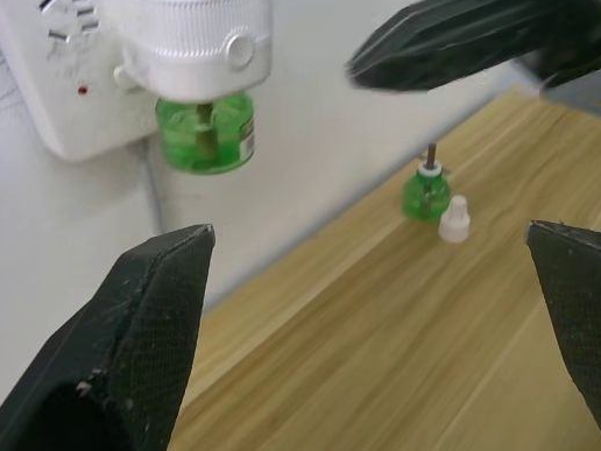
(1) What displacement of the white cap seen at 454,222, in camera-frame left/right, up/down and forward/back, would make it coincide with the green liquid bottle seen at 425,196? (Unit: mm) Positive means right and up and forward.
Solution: -25, 24, 10
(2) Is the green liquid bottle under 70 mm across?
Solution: yep
